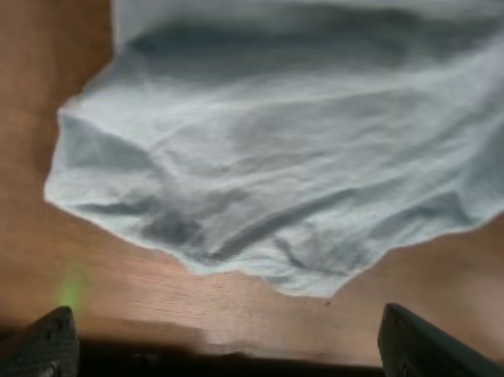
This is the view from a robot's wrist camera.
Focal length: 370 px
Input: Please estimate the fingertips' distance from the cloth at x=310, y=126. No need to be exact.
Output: 75 mm
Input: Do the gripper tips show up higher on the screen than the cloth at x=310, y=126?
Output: no
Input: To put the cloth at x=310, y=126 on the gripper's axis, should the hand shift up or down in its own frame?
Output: up
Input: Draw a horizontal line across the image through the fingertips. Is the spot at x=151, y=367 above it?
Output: no
